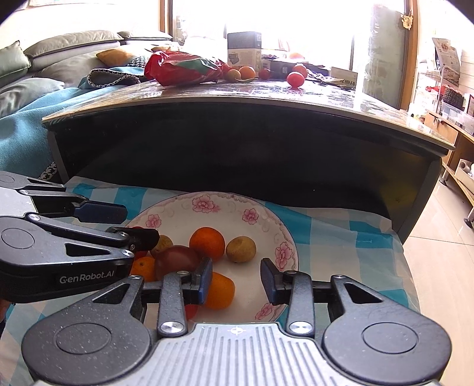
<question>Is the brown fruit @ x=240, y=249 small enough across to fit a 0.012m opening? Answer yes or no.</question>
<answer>no</answer>
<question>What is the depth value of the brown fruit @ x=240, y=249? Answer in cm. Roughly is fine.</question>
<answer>19cm</answer>
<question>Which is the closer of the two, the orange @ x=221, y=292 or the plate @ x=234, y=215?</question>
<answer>the orange</answer>
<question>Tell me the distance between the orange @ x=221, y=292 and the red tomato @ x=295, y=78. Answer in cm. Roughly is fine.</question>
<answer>32cm</answer>
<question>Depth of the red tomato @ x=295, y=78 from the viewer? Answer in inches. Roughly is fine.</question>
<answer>12in</answer>
